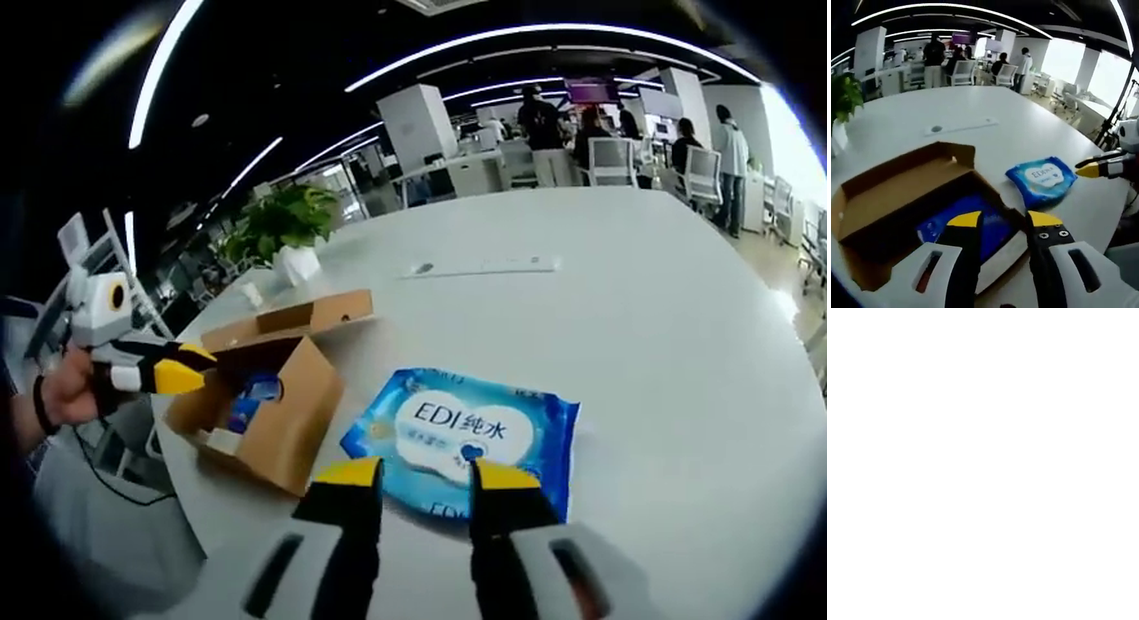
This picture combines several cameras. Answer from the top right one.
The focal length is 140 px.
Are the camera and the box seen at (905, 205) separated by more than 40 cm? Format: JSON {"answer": false}
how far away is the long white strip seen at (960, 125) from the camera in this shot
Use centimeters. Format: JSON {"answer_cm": 49.9}
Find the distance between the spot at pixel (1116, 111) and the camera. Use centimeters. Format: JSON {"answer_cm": 53.6}
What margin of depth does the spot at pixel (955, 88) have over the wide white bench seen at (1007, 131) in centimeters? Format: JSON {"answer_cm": 37.4}
